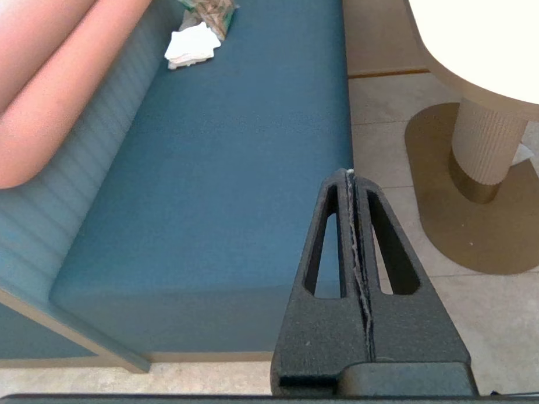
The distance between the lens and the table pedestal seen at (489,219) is 1134 millimetres.
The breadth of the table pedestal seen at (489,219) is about 400 millimetres.
